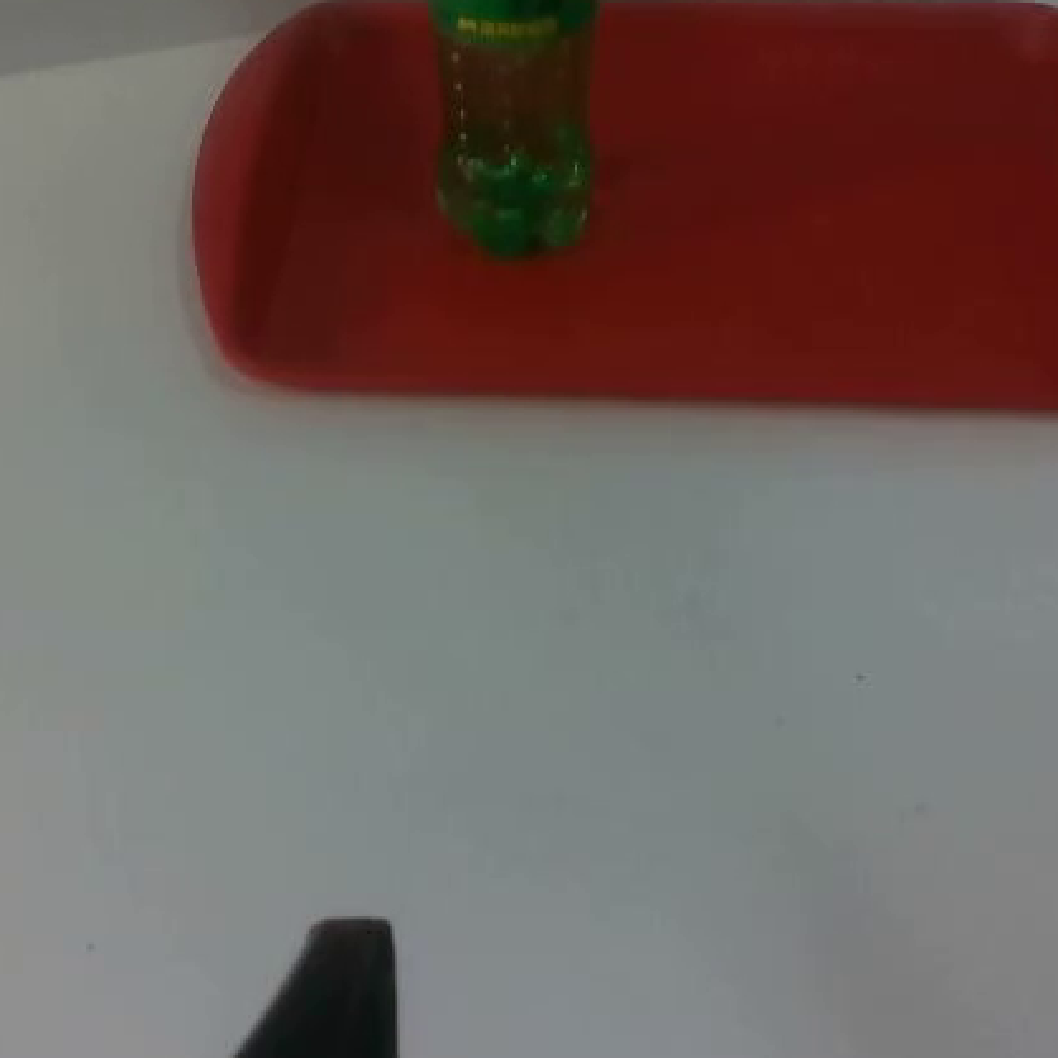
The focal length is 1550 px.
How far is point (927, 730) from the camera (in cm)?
47.6
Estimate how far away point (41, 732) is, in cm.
48.6
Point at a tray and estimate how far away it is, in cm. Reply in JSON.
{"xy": [1036, 267], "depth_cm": 60.3}
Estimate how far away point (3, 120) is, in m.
0.699
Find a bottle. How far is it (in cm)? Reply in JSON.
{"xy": [510, 115], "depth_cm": 57.4}
